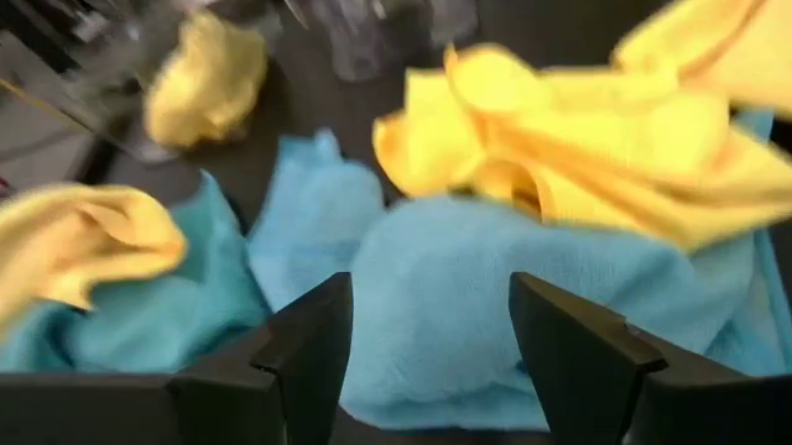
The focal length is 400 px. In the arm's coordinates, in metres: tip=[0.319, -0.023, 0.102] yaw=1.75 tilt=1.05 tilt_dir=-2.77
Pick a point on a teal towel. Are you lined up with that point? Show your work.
Teal towel: at (433, 297)
Going straight down, the gripper lands at: (467, 355)
Error right in the image ≈ -0.010 m
Error up in the image ≈ 0.019 m
Image right, in the arm's axes = (cos(yaw), sin(yaw)) = (cos(1.75), sin(1.75)) = (-0.178, 0.984)
Image up, in the arm's axes = (-sin(yaw), cos(yaw)) = (-0.984, -0.178)
Move = error right × image right + error up × image up = -0.010 × (-0.178, 0.984) + 0.019 × (-0.984, -0.178) = (-0.017, -0.013) m
New position = tip + move = (0.319, -0.023) + (-0.017, -0.013) = (0.302, -0.036) m
Distance to move = √((-0.017)² + (-0.013)²) = 0.021 m
Lined up (within 0.02 m)? 0.021 ≥ 0.02, so no
